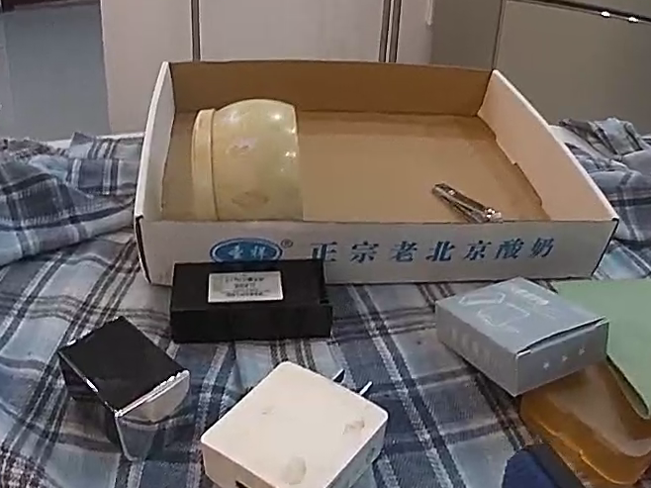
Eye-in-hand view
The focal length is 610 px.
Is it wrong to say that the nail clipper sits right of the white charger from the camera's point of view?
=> no
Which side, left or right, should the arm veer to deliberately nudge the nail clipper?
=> right
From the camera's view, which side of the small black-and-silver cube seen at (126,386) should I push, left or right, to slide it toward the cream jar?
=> left
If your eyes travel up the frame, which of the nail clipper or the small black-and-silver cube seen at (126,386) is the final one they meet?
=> the nail clipper
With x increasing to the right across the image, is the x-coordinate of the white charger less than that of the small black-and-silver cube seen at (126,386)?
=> no
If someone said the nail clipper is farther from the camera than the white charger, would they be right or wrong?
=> right
